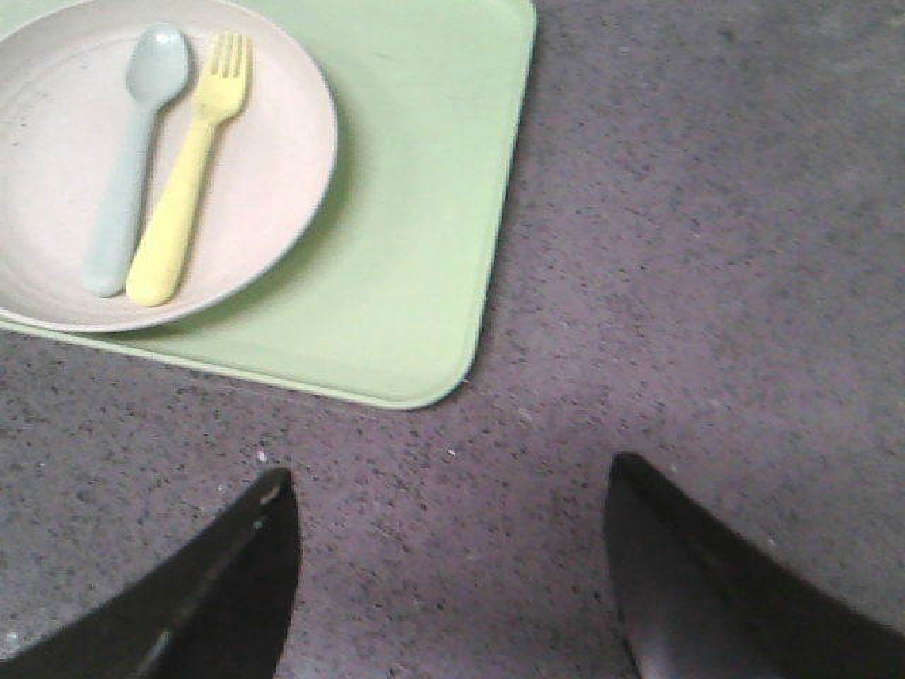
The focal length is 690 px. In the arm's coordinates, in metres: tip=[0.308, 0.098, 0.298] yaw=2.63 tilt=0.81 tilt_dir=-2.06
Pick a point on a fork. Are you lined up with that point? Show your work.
Fork: at (180, 170)
Where the gripper would land, going straight down: (480, 599)
Error right in the picture ≈ -0.141 m
Error up in the picture ≈ 0.201 m
Picture right, in the arm's axes = (cos(yaw), sin(yaw)) = (cos(2.63), sin(2.63)) = (-0.872, 0.490)
Picture up, in the arm's axes = (-sin(yaw), cos(yaw)) = (-0.490, -0.872)
Move = error right · picture right + error up · picture up = -0.141 · (-0.872, 0.490) + 0.201 · (-0.490, -0.872) = (0.024, -0.244) m
New position = tip + move = (0.308, 0.098) + (0.024, -0.244) = (0.332, -0.146) m
Length of the move = √(0.024² + (-0.244)²) = 0.245 m
Lined up (within 0.02 m)? 0.245 ≥ 0.02, so no
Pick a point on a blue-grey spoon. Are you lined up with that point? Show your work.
Blue-grey spoon: at (127, 154)
Where the gripper would land, going straight down: (480, 599)
Error right in the picture ≈ -0.168 m
Error up in the picture ≈ 0.209 m
Picture right, in the arm's axes = (cos(yaw), sin(yaw)) = (cos(2.63), sin(2.63)) = (-0.872, 0.490)
Picture up, in the arm's axes = (-sin(yaw), cos(yaw)) = (-0.490, -0.872)
Move = error right · picture right + error up · picture up = -0.168 · (-0.872, 0.490) + 0.209 · (-0.490, -0.872) = (0.044, -0.265) m
New position = tip + move = (0.308, 0.098) + (0.044, -0.265) = (0.352, -0.167) m
Length of the move = √(0.044² + (-0.265)²) = 0.269 m
Lined up (within 0.02 m)? 0.269 ≥ 0.02, so no
